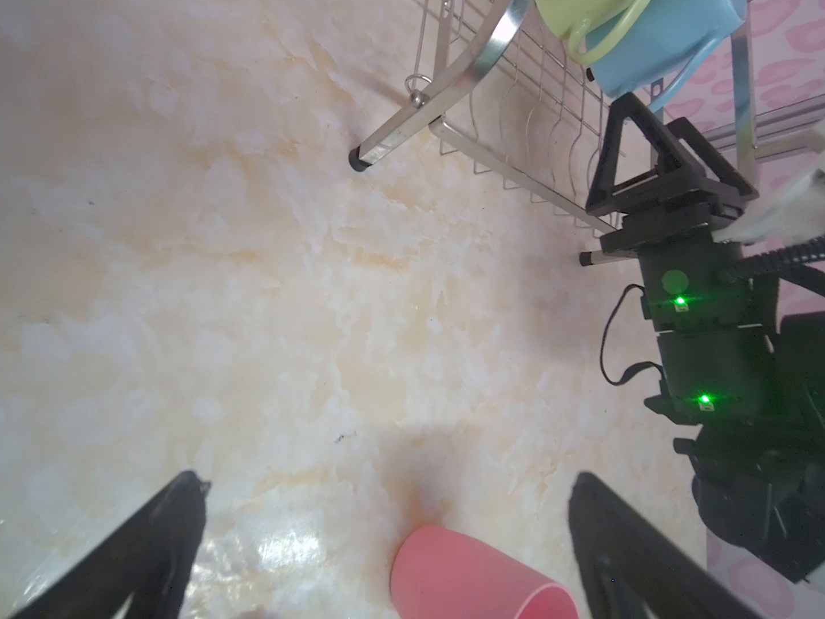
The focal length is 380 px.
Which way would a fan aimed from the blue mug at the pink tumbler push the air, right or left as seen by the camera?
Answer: Left
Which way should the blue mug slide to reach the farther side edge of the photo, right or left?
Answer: Left
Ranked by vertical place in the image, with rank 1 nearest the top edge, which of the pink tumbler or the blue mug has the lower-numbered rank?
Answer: The blue mug
